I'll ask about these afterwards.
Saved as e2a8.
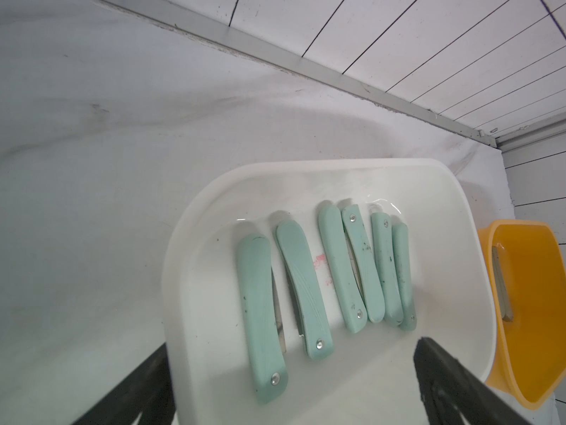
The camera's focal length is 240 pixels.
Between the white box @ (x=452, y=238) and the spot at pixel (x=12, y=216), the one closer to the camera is the spot at pixel (x=12, y=216).
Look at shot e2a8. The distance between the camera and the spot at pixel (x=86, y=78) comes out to 5.4 in.
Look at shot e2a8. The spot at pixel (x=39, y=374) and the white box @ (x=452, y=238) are 11.7 in apart.
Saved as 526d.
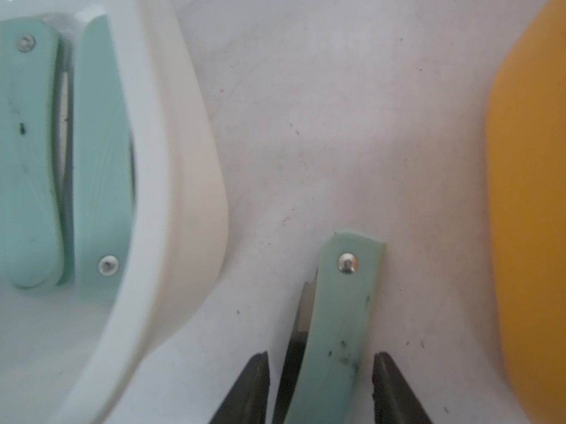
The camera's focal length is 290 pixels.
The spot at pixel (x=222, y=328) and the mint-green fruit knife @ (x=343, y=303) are 1.8 in apart.
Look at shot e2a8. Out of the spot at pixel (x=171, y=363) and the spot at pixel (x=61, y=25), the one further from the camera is the spot at pixel (x=61, y=25).
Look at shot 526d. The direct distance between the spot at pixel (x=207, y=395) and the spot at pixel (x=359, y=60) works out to 5.0 in.
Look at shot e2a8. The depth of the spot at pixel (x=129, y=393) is 2.8 in.
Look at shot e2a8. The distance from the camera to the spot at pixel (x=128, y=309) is 5.0 in.
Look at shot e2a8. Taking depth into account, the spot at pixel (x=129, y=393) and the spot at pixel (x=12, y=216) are 4.0 in apart.
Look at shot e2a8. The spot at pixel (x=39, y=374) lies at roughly 4.3 in from the camera.
